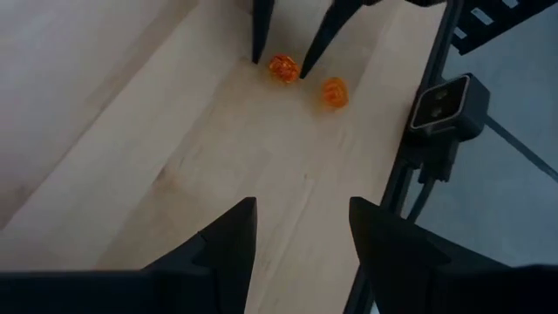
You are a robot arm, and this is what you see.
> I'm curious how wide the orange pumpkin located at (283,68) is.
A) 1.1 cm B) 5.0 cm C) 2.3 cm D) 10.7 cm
C
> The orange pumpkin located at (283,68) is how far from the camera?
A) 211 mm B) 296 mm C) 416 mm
A
